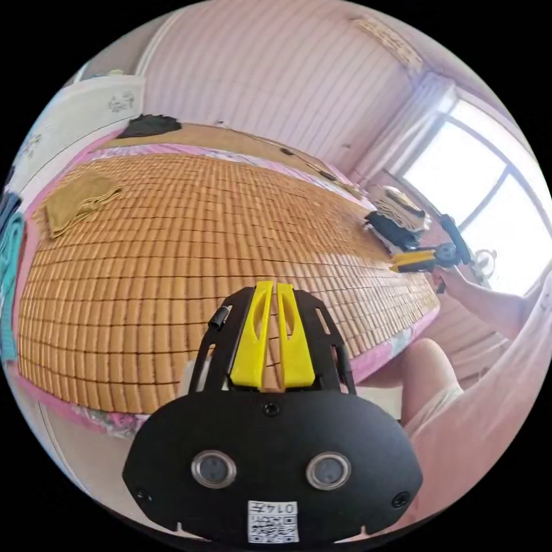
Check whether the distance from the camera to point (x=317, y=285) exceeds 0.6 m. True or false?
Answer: false
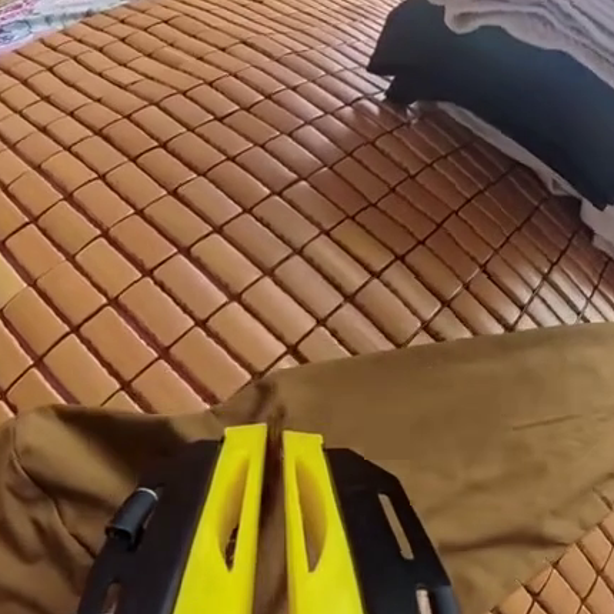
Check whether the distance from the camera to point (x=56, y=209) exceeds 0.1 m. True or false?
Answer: true
